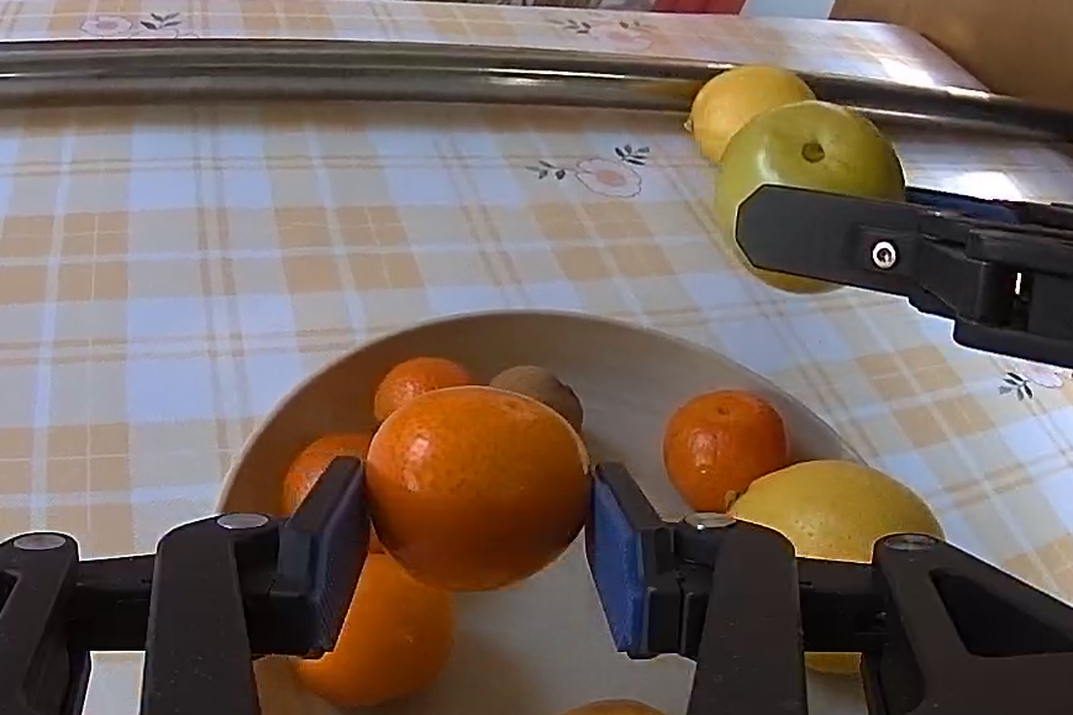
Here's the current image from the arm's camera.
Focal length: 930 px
Prompt: Which side of the lemon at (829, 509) is the midpoint between the lemon and the orange at (478, 482), left or right?
Response: Left

Prompt: Suppose the gripper picks items starting from the bottom of the frame and working up. Which of the orange at (478, 482) or the green apple does it pick first?
Response: The orange

Prompt: If the true camera distance of the orange at (478, 482) were mistakenly recorded as the distance of the green apple, would the recorded value for the green apple be too low or too high?
Response: Too low

Prompt: If the robot grabbed the orange at (478, 482) when it meant to grab the lemon, did it err to the right or left?
Response: Left

